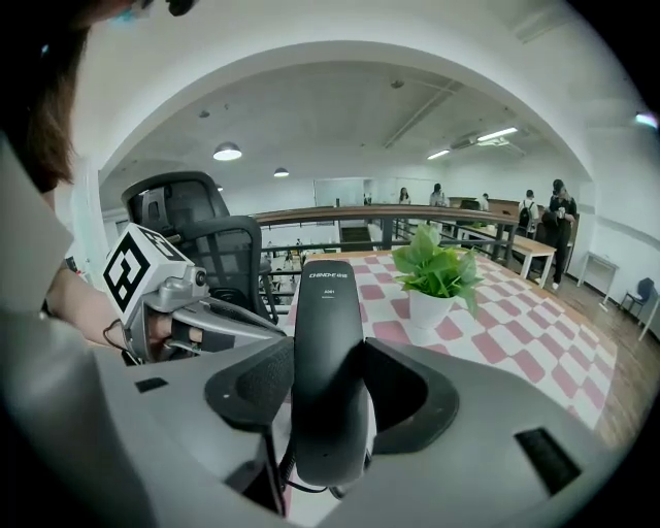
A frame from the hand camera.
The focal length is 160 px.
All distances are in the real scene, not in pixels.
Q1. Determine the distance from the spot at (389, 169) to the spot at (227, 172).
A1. It comes to 573cm.

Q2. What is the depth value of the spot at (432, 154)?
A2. 426cm from the camera.

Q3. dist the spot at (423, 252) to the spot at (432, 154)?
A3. Somewhere around 654cm.

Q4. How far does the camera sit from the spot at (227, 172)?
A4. The camera is 445cm from the spot at (227, 172).

